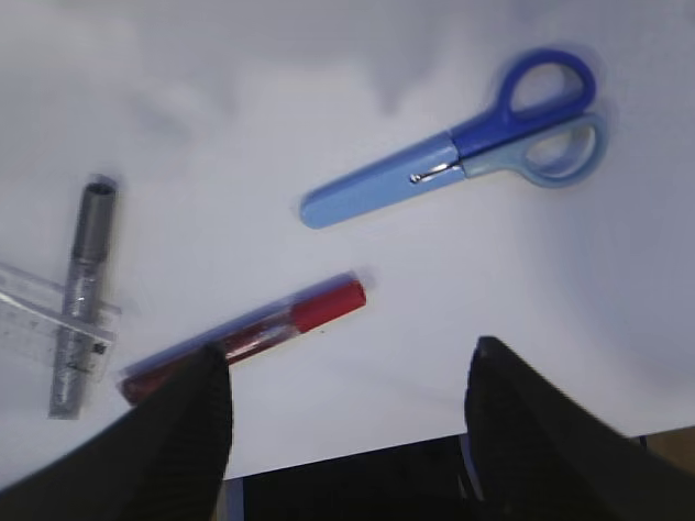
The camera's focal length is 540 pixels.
1. Where along the depth axis is the scissors near 459,157, counting from the camera (mm)? Reply in plain English.
Around 211 millimeters.
2. Hey, which is nearer the camera, the spot at 89,223 or the spot at 655,357? Reply in plain English.
The spot at 89,223 is the nearer one.
3. Between the spot at 471,187 and the scissors near 459,157, what's the distance (mm)? Reply in plain English.
roughly 18 millimeters
4. What's the z-distance of the spot at 57,66 from the camera (mm)? Reply in plain English.
It's about 206 millimeters away.
5. How far from the spot at 655,357 is the spot at 172,146 (mm)? Reply in plain English.
Roughly 240 millimeters in a straight line.
6. I'm wondering how far the spot at 389,278 is from the spot at 57,66. [mm] Reply in plain English.
Estimated: 159 millimeters.
7. From where this photo was taken, how far away is the spot at 172,146 (mm)? Reply in plain English.
It's about 219 millimeters away.
